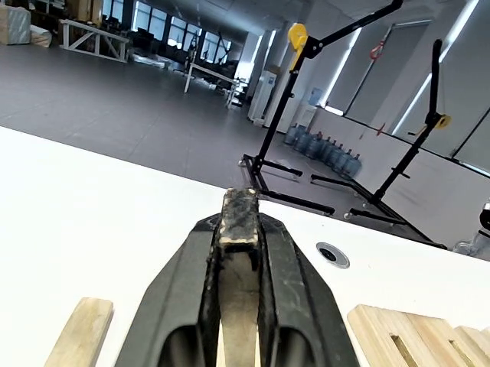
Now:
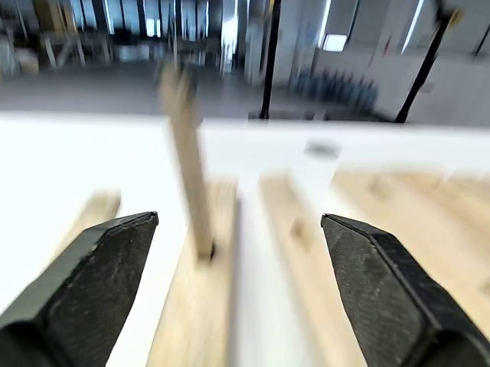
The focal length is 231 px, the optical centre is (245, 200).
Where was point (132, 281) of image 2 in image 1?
on the gripper
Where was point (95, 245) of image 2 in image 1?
on the gripper
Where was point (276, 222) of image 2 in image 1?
out of view
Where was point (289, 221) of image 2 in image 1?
out of view
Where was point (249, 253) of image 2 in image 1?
out of view
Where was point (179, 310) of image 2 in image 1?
out of view
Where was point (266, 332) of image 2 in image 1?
out of view
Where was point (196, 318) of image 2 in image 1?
out of view
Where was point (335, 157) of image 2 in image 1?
[344, 271]
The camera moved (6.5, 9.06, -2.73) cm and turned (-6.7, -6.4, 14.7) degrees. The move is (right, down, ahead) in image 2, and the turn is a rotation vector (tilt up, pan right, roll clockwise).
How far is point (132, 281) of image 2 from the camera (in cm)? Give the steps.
In image 1: it moves with the camera, so can't triangulate
Depth ≈ 7.6 cm
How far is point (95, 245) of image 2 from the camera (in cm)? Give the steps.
In image 1: it moves with the camera, so can't triangulate
Depth ≈ 6.1 cm
